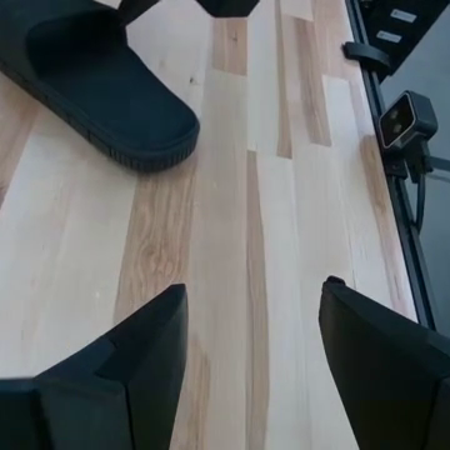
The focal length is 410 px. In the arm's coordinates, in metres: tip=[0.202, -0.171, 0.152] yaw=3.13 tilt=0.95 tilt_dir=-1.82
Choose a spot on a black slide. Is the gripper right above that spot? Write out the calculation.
Black slide: pixel (53, 41)
Spot straight below the gripper: (148, 400)
Gap right in the picture ≈ -0.101 m
Gap up in the picture ≈ 0.239 m
Picture right, in the arm's axes = (cos(yaw), sin(yaw)) = (cos(3.13), sin(3.13)) = (-1.000, 0.012)
Picture up, in the arm's axes = (-sin(yaw), cos(yaw)) = (-0.012, -1.000)
Move = gap right · picture right + gap up · picture up = -0.101 · (-1.000, 0.012) + 0.239 · (-0.012, -1.000) = (0.098, -0.240) m
Target = tip + move = (0.202, -0.171) + (0.098, -0.240) = (0.300, -0.411) m
Distance to move = √(0.098² + (-0.240)²) = 0.259 m
Lined up (within 0.02 m)? 0.259 ≥ 0.02, so no
